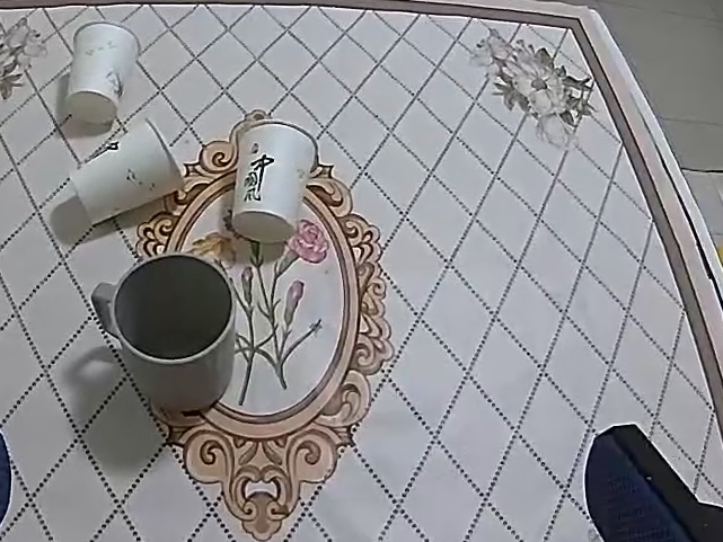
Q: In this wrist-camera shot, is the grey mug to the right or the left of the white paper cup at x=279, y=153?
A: left
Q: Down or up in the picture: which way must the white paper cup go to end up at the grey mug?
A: down
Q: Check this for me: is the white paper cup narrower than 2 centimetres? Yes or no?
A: no
